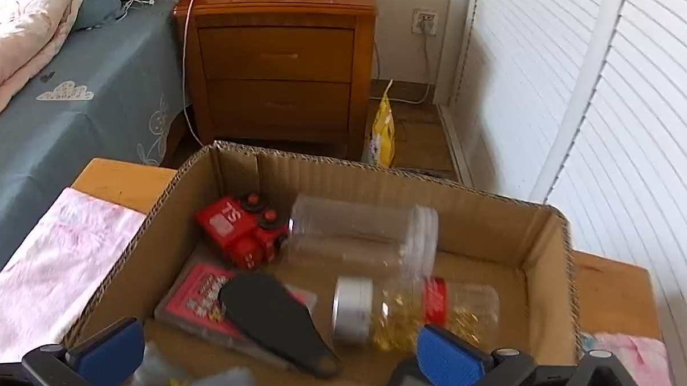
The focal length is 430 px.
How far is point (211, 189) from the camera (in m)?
0.31
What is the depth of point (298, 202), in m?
0.26
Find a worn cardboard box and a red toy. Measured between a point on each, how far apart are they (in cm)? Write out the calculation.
Worn cardboard box: at (507, 244), depth ≈ 26.7 cm
Red toy: at (250, 234), depth ≈ 27.8 cm
Difference across the image ≈ 17.8 cm
Depth difference = 27.8 − 26.7 = 1.1 cm
Straight-line distance = √(difference across the image² + depth difference²) = √(17.8² + 1.1²) = 17.8 cm
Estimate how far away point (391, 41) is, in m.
1.28
